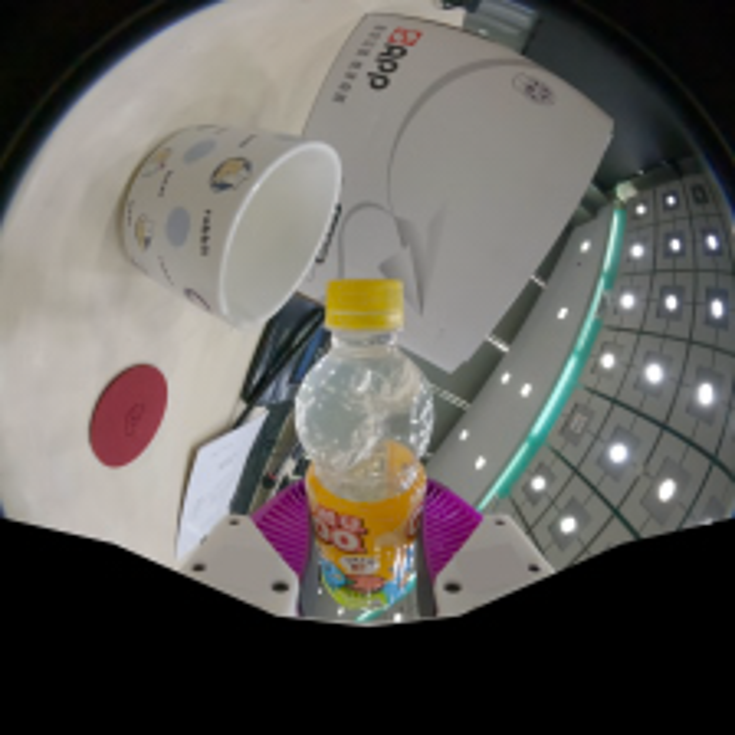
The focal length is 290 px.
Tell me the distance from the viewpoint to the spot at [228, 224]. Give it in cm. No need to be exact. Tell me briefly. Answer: Around 7cm.
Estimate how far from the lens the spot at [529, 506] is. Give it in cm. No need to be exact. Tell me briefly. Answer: 237cm or so.
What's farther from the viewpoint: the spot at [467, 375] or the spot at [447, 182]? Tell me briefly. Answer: Farther: the spot at [467, 375]
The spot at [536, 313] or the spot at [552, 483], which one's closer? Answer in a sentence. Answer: It's the spot at [552, 483].
